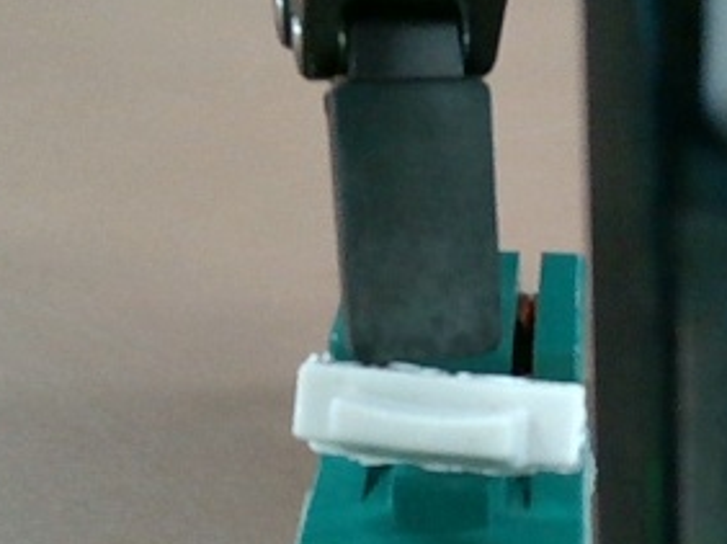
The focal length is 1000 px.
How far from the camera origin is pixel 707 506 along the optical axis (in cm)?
7.5

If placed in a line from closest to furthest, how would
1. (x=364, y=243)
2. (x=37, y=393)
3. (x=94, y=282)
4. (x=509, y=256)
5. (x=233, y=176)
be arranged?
(x=364, y=243), (x=509, y=256), (x=37, y=393), (x=94, y=282), (x=233, y=176)

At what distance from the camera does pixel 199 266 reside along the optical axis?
10.43 inches

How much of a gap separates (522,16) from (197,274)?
18.6 cm

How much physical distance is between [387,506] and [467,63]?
67 millimetres

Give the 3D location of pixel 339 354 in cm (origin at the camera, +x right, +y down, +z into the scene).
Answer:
(-0.4, 1.3, 16.1)

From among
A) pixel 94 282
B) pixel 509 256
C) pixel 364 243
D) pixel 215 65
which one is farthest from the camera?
pixel 215 65

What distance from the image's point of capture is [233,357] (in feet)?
0.770

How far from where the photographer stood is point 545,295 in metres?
0.168

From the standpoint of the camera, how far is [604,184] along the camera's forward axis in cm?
8.0

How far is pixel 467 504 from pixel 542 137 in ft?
0.599

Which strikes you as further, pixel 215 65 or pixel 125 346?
pixel 215 65

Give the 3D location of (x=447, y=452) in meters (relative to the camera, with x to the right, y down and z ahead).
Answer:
(0.010, 0.022, 0.118)

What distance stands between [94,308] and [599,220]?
0.630 feet

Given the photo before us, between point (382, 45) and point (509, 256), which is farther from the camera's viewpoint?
point (509, 256)

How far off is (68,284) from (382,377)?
0.158 meters

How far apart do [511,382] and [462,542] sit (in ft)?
0.131

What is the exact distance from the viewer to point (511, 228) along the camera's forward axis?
10.64 inches

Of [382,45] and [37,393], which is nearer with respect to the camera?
[382,45]

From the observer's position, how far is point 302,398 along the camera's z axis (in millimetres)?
127

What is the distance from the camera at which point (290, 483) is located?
20.1 centimetres

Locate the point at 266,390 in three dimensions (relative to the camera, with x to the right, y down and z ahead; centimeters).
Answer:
(-2.1, 2.6, 22.4)

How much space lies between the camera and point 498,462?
0.116 meters
